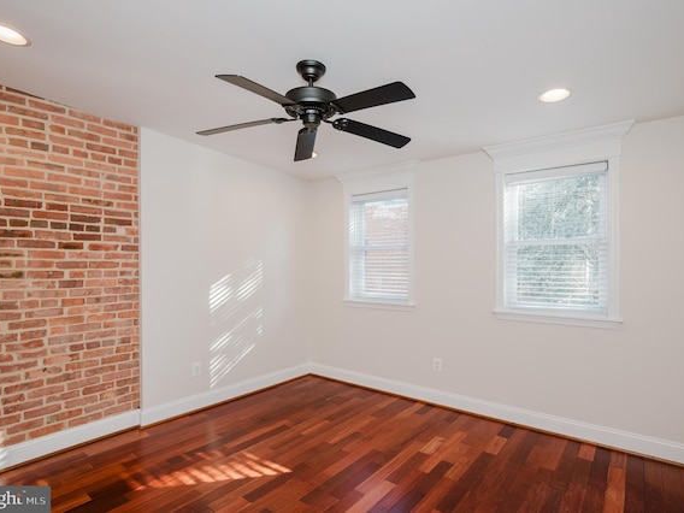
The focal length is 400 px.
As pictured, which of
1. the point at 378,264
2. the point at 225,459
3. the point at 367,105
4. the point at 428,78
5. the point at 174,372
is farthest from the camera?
the point at 378,264

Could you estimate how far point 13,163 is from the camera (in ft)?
8.78

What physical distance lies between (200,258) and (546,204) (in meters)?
3.08

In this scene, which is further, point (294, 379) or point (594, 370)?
point (294, 379)

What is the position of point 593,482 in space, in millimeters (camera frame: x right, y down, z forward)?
(1577, 1417, 2487)

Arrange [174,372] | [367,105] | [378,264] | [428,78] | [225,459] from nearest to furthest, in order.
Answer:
[367,105]
[428,78]
[225,459]
[174,372]
[378,264]

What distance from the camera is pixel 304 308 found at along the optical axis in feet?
16.2

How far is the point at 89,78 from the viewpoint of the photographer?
2.44 meters

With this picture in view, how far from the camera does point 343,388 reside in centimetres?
438

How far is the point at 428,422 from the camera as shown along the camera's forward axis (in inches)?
135

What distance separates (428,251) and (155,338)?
2.59 metres

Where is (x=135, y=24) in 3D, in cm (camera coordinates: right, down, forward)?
(-94, -106, 187)

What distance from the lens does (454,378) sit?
12.4 ft

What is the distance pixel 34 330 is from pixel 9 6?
1964mm

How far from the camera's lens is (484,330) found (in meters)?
3.61

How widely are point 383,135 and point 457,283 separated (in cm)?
200

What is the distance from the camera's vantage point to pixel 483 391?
11.8 ft

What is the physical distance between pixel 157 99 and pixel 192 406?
257 cm

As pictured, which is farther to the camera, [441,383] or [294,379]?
[294,379]

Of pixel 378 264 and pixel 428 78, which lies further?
pixel 378 264

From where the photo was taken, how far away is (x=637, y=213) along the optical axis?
114 inches

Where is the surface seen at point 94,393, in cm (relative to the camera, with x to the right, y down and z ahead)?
(-185, 102, 307)

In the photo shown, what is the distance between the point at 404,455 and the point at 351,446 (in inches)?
15.8
